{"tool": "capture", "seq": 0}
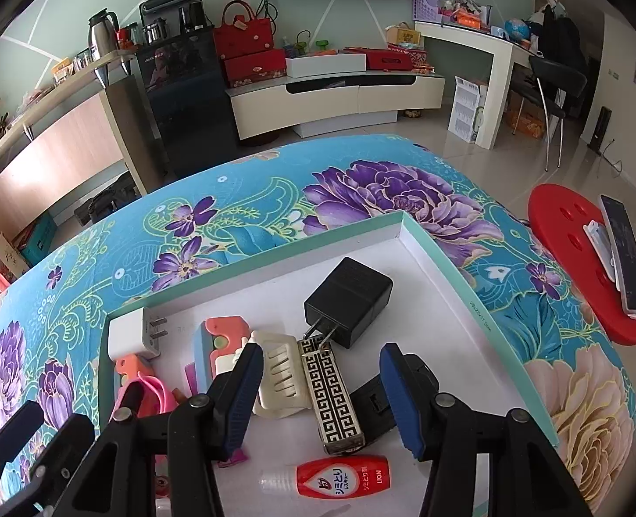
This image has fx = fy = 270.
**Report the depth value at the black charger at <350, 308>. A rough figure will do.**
The camera is 17 centimetres from the black charger at <350, 308>.

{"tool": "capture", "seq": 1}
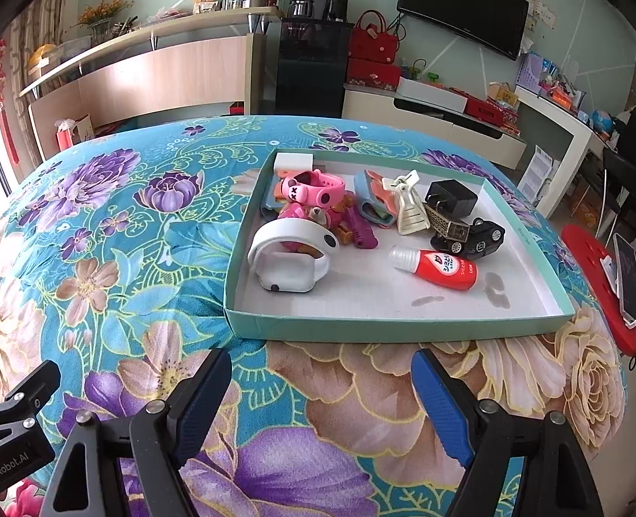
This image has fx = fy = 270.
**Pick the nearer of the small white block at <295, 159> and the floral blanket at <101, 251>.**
Going with the floral blanket.

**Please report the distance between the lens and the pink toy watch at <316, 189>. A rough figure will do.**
Estimated at 20 centimetres.

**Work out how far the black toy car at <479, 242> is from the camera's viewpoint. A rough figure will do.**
20 centimetres from the camera.

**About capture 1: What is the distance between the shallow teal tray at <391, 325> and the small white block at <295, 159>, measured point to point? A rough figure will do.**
roughly 21 centimetres

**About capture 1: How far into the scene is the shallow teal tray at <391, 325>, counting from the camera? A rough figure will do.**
It's roughly 15 centimetres from the lens.

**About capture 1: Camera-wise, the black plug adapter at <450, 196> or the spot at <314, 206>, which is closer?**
The closer one is the spot at <314, 206>.

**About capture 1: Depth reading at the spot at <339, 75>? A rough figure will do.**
107 centimetres or so.

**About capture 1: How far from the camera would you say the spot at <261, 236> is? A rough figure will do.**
It's about 17 centimetres away.

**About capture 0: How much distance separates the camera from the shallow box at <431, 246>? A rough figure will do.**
Roughly 20 centimetres from the viewpoint.

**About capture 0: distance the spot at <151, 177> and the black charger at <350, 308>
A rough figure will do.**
Straight line: 112 centimetres.

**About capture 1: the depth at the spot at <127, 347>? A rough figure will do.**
It's 14 centimetres away.

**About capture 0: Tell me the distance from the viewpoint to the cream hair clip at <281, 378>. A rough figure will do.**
The cream hair clip at <281, 378> sits about 14 centimetres away.

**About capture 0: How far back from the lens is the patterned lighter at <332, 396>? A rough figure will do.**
It's roughly 13 centimetres from the lens.

